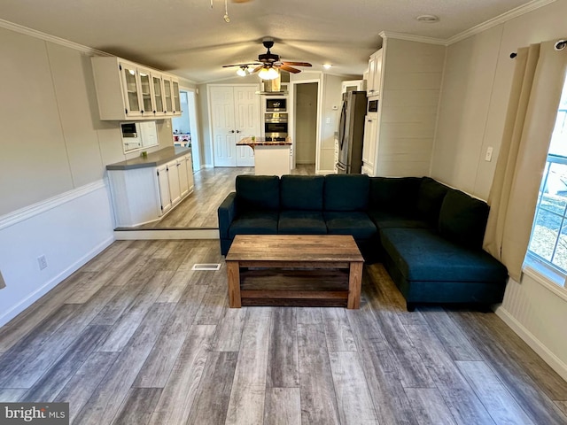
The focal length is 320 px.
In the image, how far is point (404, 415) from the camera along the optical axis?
1.72 metres

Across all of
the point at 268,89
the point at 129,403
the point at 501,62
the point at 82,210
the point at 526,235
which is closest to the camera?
the point at 129,403

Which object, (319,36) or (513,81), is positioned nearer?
(513,81)

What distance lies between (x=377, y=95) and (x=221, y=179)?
171 inches

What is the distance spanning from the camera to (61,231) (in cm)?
317

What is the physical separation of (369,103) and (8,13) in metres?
3.77

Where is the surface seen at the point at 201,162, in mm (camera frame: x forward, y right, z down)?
(8602, -2220, -1356)

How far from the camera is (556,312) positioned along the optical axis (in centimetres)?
205

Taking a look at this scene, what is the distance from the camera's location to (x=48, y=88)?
119 inches

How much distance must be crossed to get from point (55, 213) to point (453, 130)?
4196 millimetres

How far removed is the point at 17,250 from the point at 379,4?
3628 millimetres

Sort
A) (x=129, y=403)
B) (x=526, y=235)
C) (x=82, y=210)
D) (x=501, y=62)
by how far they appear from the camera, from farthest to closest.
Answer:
(x=82, y=210)
(x=501, y=62)
(x=526, y=235)
(x=129, y=403)

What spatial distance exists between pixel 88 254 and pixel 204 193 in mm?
2713

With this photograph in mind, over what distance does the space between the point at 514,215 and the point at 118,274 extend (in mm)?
3613

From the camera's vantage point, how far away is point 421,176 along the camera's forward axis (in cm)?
407

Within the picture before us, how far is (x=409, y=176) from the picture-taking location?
4059mm

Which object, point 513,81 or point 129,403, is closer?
point 129,403

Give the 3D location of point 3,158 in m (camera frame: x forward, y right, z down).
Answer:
(2.52, -2.23, -0.43)

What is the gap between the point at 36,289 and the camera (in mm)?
2840

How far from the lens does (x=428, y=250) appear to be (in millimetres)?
2707

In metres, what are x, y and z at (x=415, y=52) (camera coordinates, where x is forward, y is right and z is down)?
(3.66, 1.52, -1.85)

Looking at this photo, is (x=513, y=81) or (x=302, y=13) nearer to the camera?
(x=513, y=81)

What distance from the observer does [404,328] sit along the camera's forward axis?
2.44 metres
